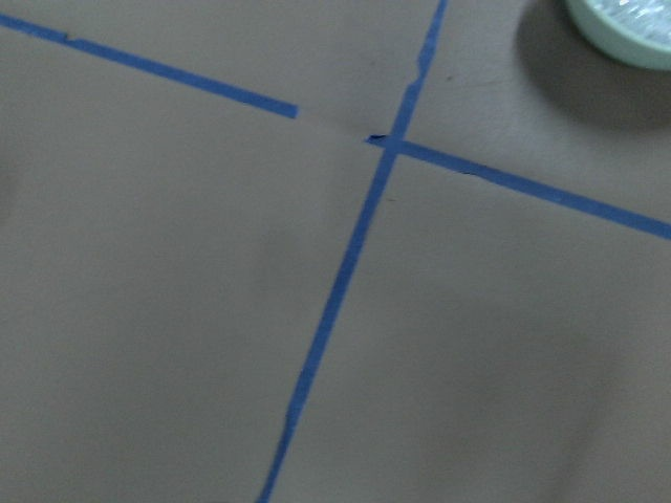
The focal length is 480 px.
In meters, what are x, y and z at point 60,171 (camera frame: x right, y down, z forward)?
(-0.204, -0.058, 0.358)

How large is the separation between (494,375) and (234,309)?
17.4 cm

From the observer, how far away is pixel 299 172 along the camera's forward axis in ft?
1.106

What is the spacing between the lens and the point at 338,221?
329 millimetres

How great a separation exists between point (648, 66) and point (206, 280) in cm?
31.2

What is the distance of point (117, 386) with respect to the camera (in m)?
0.331

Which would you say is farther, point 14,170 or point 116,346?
point 14,170

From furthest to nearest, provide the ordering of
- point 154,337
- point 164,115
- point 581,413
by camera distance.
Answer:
point 164,115 > point 154,337 > point 581,413

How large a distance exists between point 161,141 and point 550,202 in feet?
0.894

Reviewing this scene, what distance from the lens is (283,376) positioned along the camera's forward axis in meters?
0.319

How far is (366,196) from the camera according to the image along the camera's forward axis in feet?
1.081

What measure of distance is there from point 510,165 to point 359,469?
0.722 feet

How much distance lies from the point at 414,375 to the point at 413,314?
38mm

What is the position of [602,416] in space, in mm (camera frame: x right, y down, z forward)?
(161, 101, 293)

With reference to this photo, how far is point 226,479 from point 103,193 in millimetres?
217

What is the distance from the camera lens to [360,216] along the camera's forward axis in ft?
1.076

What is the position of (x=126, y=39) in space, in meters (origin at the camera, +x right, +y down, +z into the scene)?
(-0.159, -0.160, 0.367)

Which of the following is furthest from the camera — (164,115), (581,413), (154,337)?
(164,115)

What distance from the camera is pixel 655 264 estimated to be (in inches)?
11.88

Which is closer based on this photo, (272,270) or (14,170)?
(272,270)

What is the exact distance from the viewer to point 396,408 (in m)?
0.308

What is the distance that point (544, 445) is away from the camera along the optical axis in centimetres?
29.4
